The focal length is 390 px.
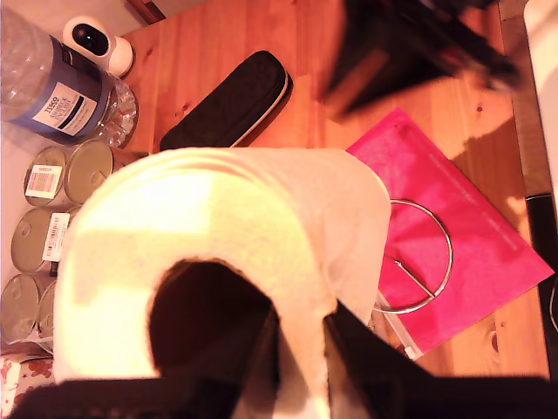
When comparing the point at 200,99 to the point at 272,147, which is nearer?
the point at 272,147

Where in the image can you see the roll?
(219,236)

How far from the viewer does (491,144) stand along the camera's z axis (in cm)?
45.4

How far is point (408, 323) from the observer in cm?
45.3

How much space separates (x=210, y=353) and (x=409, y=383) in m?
0.049

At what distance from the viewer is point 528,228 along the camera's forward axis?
42.0 cm

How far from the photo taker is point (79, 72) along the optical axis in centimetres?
62.6

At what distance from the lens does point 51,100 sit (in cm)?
59.7

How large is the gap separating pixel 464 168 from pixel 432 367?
228 mm

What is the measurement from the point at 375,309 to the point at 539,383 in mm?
432

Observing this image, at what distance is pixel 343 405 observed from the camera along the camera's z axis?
9.6 cm

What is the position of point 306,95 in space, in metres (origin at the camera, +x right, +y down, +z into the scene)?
(0.031, -0.175, 0.582)

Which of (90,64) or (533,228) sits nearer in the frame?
(533,228)

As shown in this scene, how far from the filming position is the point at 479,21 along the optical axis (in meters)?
0.489

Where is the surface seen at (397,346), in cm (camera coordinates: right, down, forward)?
(12.8, 15.2, 45.4)

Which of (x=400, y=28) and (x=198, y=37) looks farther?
(x=198, y=37)

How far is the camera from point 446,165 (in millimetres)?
470

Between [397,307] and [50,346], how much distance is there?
0.462 m
